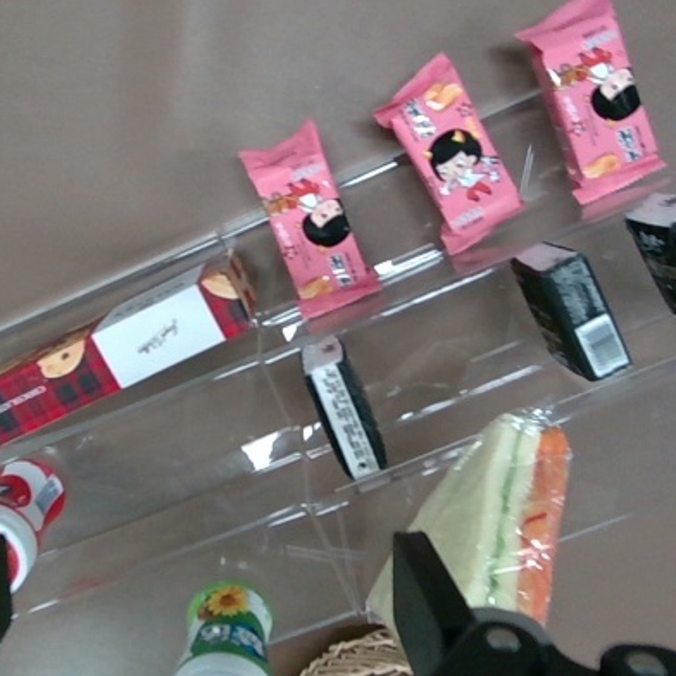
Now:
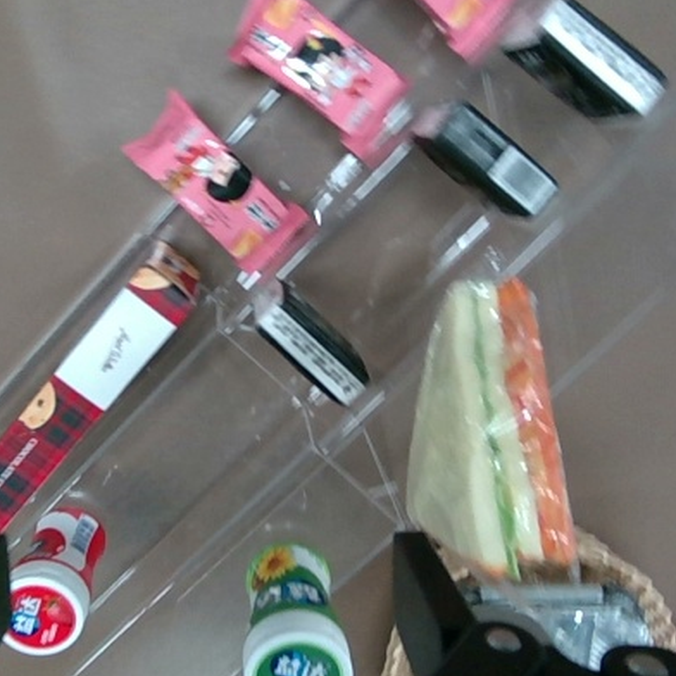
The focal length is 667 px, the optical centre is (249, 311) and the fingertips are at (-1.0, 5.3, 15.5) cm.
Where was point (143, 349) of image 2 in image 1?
[186, 347]
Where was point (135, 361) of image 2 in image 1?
[173, 355]
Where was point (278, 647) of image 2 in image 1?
out of view
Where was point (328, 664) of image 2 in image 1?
out of view
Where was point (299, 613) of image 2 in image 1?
[241, 660]
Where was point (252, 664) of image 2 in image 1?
out of view
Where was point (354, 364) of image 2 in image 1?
[377, 444]
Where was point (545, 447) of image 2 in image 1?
[538, 600]
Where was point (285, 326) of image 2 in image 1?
[333, 385]
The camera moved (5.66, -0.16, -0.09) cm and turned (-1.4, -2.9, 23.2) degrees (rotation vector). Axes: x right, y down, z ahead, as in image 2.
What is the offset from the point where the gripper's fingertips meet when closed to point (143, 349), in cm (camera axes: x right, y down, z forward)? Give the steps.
In image 1: (186, 347)
Lens distortion: small
Corrected for the turn = (186, 347) rotated by (1.4, 2.9, -23.2) degrees = (235, 346)
Shift in x = 235 - 143 = 92 px
Pixels from centre = 235 - 249 = -14 px
Depth = (focal length * move right - pixels from centre * move ahead) / shift = (667 * 5.66 - (-14) * (-0.09)) / 92 = (3775.22 - 1.26) / 92 = 3773.96 / 92 = 41.0 cm
Right of the camera = (x - centre x) * depth / focal length = (143 - 249) * 41.0 / 667 = -6.5 cm
Down from the camera = (y - centre y) * depth / focal length = (349 - 311) * 41.0 / 667 = 2.3 cm
From the fingertips = (right, down, depth) - fingertips = (-6.5, 2.3, 41.0) - (-1.0, 5.3, 15.5) = (-5.5, -3.0, 25.5) cm
Between the fingers? no
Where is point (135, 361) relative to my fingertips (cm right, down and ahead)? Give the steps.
In image 1: (173, 355)
Lens distortion: small
Corrected for the turn = (173, 355) rotated by (1.4, 2.9, -23.2) degrees = (226, 358)
Shift in x = 226 - 135 = 91 px
Pixels from centre = 226 - 249 = -23 px
Depth = (focal length * move right - pixels from centre * move ahead) / shift = (667 * 5.66 - (-23) * (-0.09)) / 91 = (3775.22 - 2.07) / 91 = 3773.15 / 91 = 41.5 cm
Right of the camera = (x - centre x) * depth / focal length = (135 - 249) * 41.5 / 667 = -7.1 cm
Down from the camera = (y - centre y) * depth / focal length = (361 - 311) * 41.5 / 667 = 3.1 cm
From the fingertips = (right, down, depth) - fingertips = (-7.1, 3.1, 41.5) - (-1.0, 5.3, 15.5) = (-6.1, -2.2, 26.0) cm
Between the fingers? no
